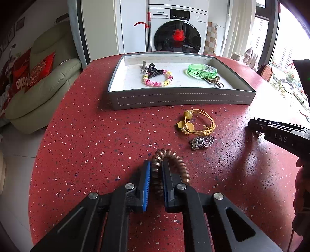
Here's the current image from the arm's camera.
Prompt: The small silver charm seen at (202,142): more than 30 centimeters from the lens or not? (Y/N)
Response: N

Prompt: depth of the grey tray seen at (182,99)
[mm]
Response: 184 millimeters

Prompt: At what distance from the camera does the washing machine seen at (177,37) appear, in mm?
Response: 908 millimeters

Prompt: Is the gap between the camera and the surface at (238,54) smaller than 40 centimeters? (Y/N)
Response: N

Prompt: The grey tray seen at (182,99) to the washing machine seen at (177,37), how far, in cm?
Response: 117.3 centimeters

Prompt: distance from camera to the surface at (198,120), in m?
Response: 0.174 meters

